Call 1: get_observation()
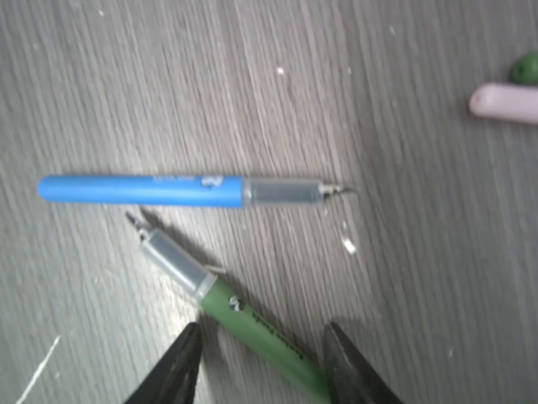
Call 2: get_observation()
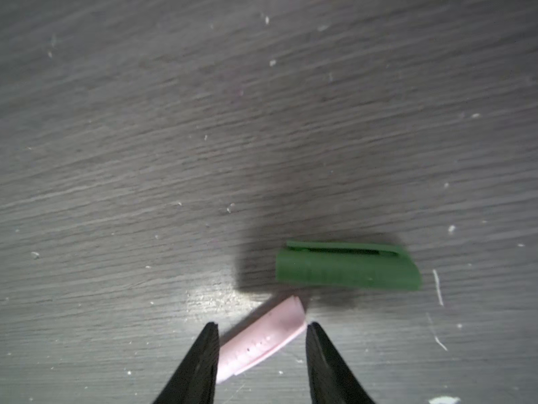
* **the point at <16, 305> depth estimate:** 133 mm
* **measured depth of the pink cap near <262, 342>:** 104 mm
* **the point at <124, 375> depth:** 133 mm
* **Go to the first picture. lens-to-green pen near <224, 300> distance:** 89 mm
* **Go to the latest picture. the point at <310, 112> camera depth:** 93 mm
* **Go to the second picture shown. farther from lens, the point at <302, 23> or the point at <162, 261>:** the point at <162, 261>
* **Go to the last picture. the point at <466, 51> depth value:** 83 mm
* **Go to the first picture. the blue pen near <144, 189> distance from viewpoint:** 86 mm
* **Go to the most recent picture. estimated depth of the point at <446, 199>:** 93 mm
